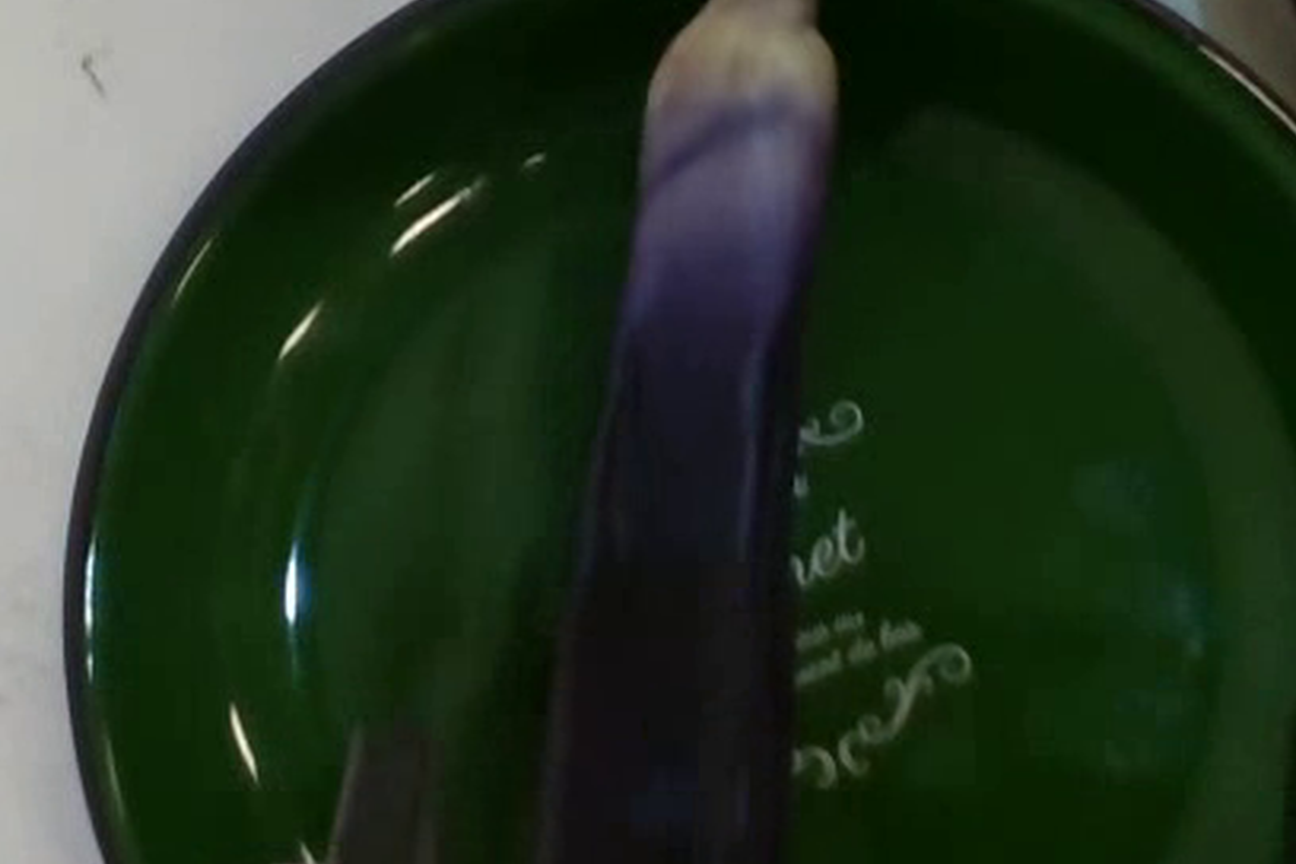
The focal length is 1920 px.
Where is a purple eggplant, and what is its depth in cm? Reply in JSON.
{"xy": [668, 738], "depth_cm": 28.8}
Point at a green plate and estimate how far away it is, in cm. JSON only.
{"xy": [1148, 490], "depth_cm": 31.3}
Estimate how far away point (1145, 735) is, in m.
0.309
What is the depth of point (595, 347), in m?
0.339
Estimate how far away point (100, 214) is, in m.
0.371
